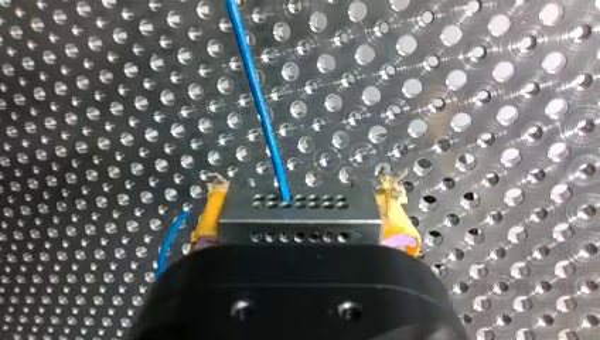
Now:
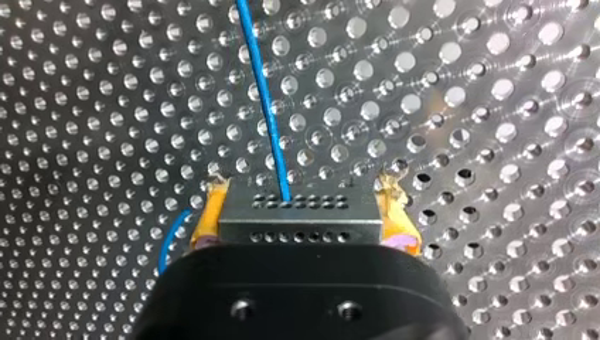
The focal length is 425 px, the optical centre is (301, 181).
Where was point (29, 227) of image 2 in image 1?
[27, 220]
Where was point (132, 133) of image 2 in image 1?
[132, 123]
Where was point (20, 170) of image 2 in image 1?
[19, 162]
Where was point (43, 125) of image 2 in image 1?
[42, 116]
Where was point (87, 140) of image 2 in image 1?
[86, 131]
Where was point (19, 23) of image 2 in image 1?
[19, 13]
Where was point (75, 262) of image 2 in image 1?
[73, 255]
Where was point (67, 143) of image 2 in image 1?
[66, 134]
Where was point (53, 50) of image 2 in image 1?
[53, 40]
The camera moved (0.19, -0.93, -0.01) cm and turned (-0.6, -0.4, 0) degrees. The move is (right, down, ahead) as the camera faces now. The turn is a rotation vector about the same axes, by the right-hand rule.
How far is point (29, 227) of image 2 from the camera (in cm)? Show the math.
Match in image 1: (27, 220)
Lens distortion: small
With the camera's turn undone = (27, 220) rotated by (0.6, 0.4, 0) degrees = (31, 215)
Parallax in y = 215 - 227 = -12 px
Pixels from centre = 215 - 181 = 34 px
Depth = (focal length * move down - pixels from centre * move ahead) / parallax = (425 * (-0.93) - 34 * (-0.01)) / (-12) = (-395.25 - (-0.34)) / (-12) = -394.91 / (-12) = 32.9 cm
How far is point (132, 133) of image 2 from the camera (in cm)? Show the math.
Match in image 1: (132, 123)
Lens distortion: small
With the camera's turn undone = (132, 123) rotated by (0.6, 0.4, 0) degrees = (135, 119)
Parallax in y = 119 - 133 = -14 px
Pixels from centre = 119 - 181 = -62 px
Depth = (focal length * move down - pixels from centre * move ahead) / parallax = (425 * (-0.93) - (-62) * (-0.01)) / (-14) = (-395.25 - 0.62) / (-14) = -395.87 / (-14) = 28.3 cm
